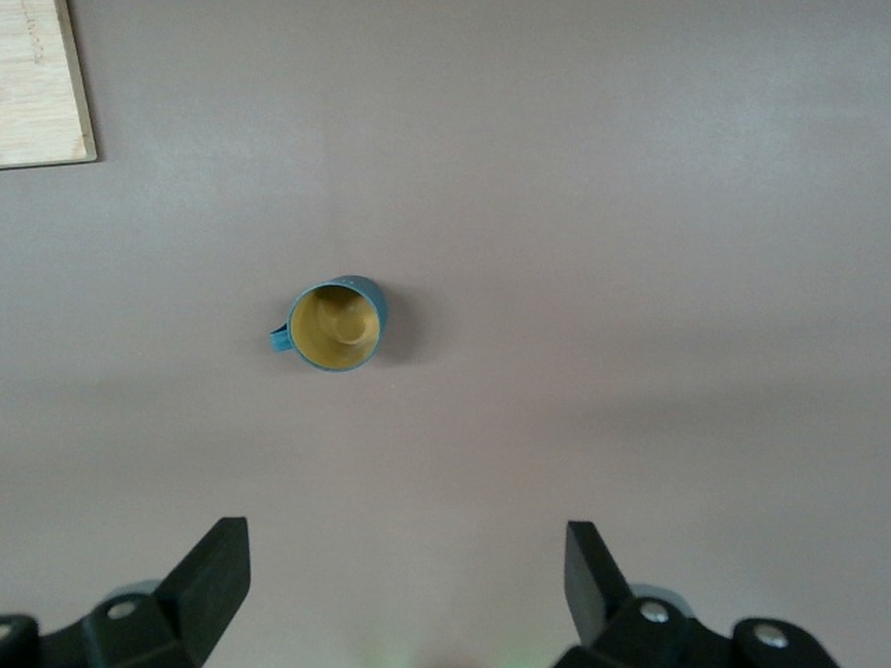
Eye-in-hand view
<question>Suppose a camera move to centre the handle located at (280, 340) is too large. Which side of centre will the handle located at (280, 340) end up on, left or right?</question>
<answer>right</answer>
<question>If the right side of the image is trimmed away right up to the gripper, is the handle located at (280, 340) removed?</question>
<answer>no</answer>
